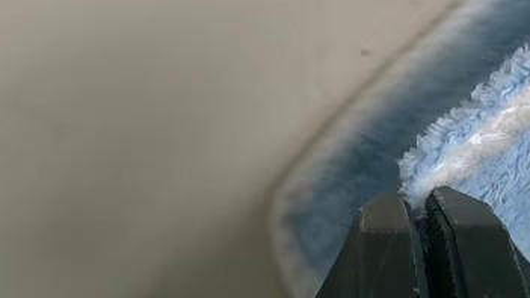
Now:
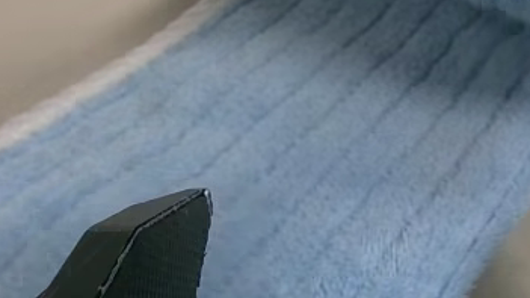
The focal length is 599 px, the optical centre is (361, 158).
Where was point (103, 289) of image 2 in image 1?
on the gripper
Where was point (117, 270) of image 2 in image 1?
on the gripper
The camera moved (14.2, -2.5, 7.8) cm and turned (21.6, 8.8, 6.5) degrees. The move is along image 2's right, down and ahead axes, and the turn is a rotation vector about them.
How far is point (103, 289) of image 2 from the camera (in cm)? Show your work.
In image 1: it moves with the camera, so can't triangulate
Estimated depth ≈ 6.5 cm
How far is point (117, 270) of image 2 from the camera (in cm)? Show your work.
In image 1: it moves with the camera, so can't triangulate
Estimated depth ≈ 6.8 cm
